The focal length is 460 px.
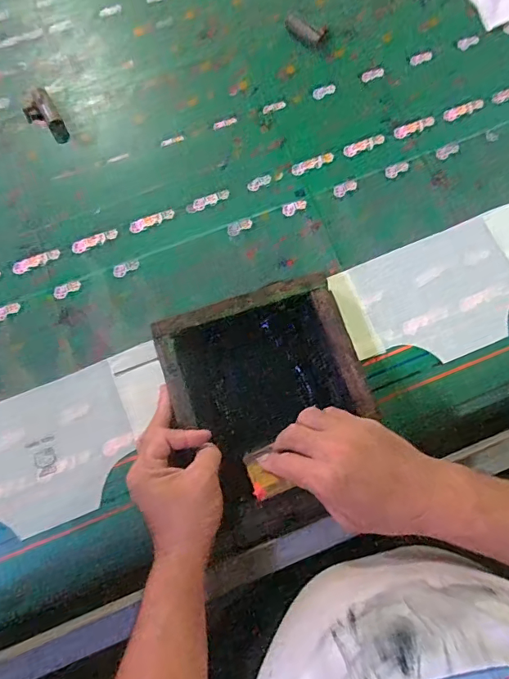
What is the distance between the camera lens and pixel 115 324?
568mm

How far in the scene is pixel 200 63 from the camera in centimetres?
67.2

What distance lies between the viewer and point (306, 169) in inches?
24.44

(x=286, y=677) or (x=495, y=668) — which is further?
(x=286, y=677)

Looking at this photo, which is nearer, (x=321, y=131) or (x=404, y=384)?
(x=404, y=384)

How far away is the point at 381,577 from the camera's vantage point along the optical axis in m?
0.37

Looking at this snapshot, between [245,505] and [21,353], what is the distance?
32.2cm

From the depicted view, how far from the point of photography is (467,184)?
625mm

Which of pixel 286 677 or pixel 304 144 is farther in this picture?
pixel 304 144

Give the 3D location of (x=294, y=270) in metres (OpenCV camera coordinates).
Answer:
(0.050, -0.087, 0.579)

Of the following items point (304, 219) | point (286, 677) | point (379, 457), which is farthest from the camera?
point (304, 219)

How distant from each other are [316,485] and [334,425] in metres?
0.06

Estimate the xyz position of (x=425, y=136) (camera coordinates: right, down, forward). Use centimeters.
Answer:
(23.3, -27.8, 63.2)

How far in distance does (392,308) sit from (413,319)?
0.03 meters

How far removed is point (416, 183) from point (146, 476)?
500 mm

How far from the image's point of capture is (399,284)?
57.6 cm

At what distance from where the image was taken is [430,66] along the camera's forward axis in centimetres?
66.4

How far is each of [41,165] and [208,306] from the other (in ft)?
1.07

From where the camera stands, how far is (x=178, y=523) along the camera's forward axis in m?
0.42

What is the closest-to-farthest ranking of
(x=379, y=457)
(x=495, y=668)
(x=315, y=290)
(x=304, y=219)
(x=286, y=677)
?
(x=495, y=668), (x=286, y=677), (x=379, y=457), (x=315, y=290), (x=304, y=219)

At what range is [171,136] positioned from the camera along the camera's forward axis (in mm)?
642

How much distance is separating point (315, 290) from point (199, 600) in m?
0.34

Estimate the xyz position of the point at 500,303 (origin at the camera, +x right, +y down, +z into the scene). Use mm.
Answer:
(303, -45, 569)
